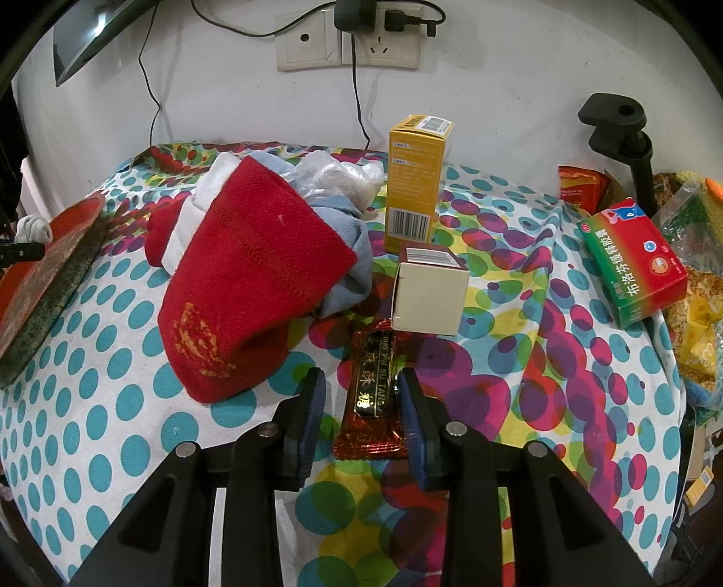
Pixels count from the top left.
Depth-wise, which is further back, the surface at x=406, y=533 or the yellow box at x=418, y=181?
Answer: yellow box at x=418, y=181
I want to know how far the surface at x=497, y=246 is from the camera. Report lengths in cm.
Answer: 20
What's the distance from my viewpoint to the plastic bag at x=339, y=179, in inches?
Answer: 7
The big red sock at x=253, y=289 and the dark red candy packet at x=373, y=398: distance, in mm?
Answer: 63
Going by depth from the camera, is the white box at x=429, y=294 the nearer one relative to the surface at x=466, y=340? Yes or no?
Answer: Yes
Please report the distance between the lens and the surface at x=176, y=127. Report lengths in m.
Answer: 0.32
